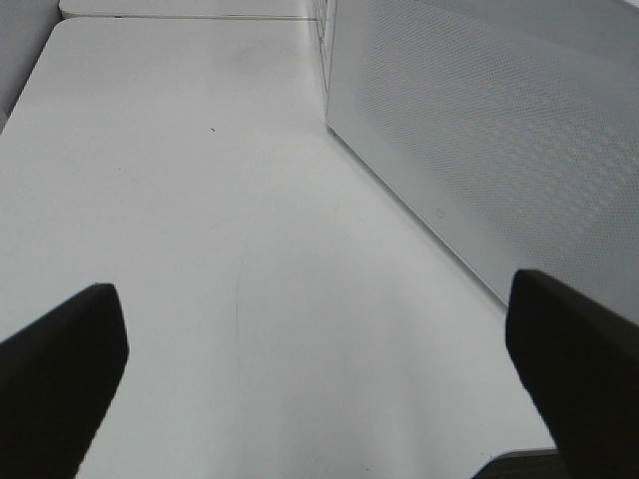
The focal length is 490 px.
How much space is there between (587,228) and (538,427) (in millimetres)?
153

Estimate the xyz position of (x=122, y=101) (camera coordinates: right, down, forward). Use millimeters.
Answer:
(-221, -131, 560)

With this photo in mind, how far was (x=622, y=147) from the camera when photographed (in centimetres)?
26.6

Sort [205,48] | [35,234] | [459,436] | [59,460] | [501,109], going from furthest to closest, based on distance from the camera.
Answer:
[205,48] → [35,234] → [459,436] → [501,109] → [59,460]

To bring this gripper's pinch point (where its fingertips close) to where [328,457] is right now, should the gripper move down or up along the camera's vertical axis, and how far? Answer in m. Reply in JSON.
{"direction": "down", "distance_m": 0.130}

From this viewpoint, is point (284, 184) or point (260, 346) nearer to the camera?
point (260, 346)

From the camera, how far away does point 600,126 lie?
272 mm

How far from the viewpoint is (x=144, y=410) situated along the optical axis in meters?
0.349

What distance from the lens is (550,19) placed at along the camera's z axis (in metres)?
0.272

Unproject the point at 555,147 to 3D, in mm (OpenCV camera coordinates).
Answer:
(145, -43, 302)

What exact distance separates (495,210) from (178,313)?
0.851ft

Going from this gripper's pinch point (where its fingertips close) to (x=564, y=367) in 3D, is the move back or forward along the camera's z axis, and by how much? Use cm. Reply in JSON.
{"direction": "back", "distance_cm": 2.1}

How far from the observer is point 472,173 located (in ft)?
1.220

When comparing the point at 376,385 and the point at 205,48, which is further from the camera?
the point at 205,48

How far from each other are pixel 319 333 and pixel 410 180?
16.0cm

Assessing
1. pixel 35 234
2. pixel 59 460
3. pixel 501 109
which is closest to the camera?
pixel 59 460

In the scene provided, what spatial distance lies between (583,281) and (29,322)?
0.403m

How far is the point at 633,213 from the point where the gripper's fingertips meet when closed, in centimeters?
23.5

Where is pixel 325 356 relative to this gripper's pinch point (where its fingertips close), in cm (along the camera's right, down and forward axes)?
(0.6, 7.6, 26.0)

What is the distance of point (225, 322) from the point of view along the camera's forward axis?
0.394 metres

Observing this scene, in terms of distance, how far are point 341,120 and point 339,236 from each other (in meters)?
0.128

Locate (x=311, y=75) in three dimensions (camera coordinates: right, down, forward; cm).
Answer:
(-0.8, -17.7, 61.2)

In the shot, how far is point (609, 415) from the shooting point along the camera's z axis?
0.086m

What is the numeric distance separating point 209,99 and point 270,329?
302 millimetres

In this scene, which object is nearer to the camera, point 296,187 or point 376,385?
point 376,385

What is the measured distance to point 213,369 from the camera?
14.54 inches

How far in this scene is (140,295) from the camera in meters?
0.405
